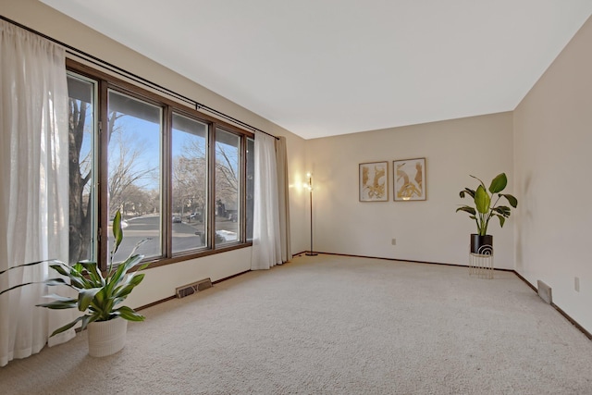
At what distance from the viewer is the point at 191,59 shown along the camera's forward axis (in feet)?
9.80

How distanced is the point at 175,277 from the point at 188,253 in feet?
1.11

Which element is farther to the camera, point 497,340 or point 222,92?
point 222,92

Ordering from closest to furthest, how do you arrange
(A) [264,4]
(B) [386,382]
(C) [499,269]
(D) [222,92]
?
(B) [386,382]
(A) [264,4]
(D) [222,92]
(C) [499,269]

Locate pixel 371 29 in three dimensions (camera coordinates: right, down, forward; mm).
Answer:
(663, -1480, 2441)

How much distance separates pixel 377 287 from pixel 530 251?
212 cm

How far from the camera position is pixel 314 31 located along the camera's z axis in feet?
8.14

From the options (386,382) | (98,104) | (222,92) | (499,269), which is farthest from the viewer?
(499,269)

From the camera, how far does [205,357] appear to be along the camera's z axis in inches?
77.4

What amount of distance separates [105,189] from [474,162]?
532 cm

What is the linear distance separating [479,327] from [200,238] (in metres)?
3.25

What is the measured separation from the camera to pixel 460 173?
4.87 m

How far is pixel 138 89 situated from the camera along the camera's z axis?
113 inches

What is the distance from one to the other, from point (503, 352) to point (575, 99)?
7.42ft

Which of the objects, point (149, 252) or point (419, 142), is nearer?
point (149, 252)

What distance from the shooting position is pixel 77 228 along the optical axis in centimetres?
243

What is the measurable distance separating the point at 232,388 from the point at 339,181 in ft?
15.6

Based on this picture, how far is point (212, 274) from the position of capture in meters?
3.79

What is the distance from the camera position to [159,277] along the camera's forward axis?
3.05m

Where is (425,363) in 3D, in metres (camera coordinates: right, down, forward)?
(0.87, 1.12, 1.88)

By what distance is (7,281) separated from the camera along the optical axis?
73.2 inches

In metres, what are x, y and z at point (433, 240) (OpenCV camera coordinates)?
(2.50, 0.77, 5.05)

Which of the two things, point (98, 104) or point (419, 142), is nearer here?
point (98, 104)
